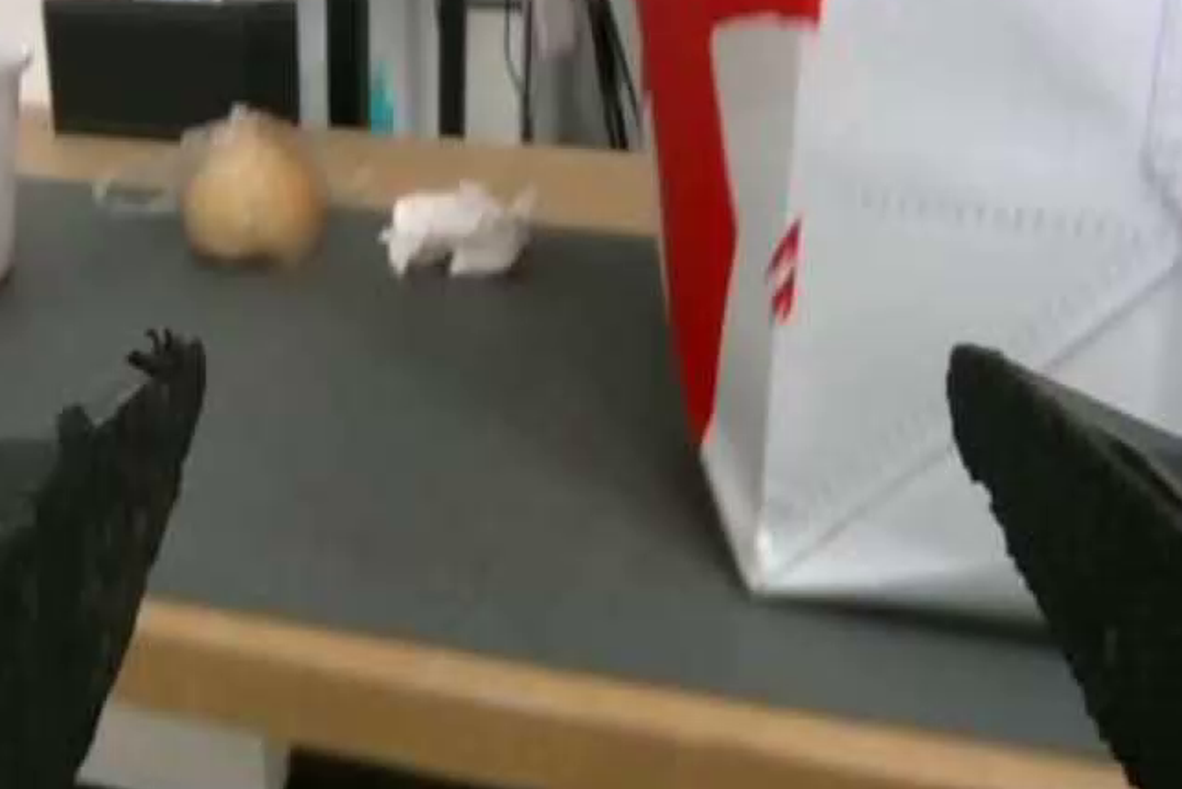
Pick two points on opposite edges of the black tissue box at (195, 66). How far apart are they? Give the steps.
Actual size ≈ 22.8 cm
Edges: (48, 66), (296, 66)
Size in pixels = 296 − 48 = 248 px
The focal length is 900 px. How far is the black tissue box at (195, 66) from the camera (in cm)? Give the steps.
Distance = focal length × actual size / size in pixels = 900 × 22.8 / 248 = 82.7 cm
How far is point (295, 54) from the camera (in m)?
0.92
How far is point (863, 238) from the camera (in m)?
0.27
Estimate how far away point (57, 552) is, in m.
0.09
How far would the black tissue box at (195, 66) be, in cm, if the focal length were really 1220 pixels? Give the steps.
Distance = focal length × actual size / size in pixels = 1220 × 22.8 / 248 = 112.2 cm
